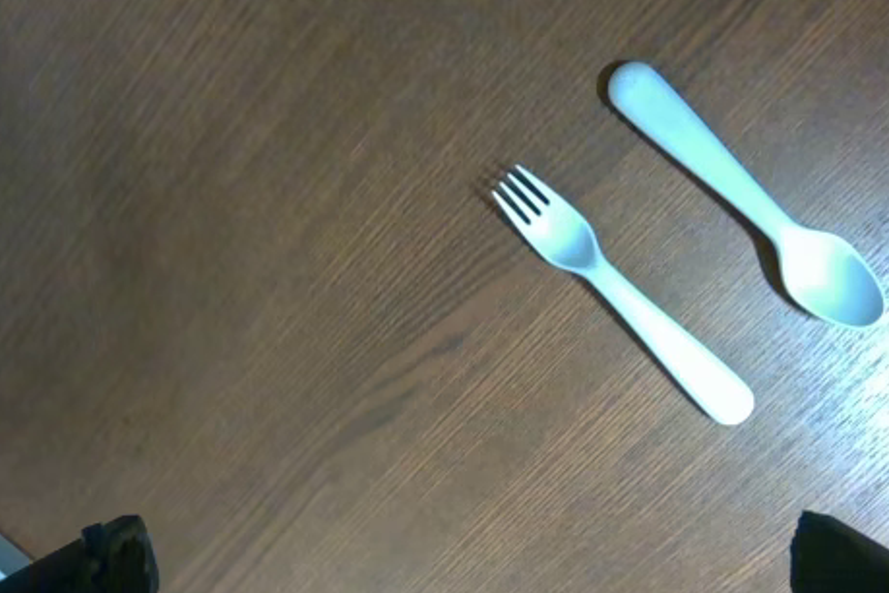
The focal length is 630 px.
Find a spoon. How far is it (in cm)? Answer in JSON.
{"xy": [831, 281], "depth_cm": 28.4}
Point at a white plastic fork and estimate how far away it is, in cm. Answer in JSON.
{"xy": [543, 216], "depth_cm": 29.1}
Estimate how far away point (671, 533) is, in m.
0.315
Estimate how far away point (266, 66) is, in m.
0.297
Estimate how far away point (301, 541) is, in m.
0.332
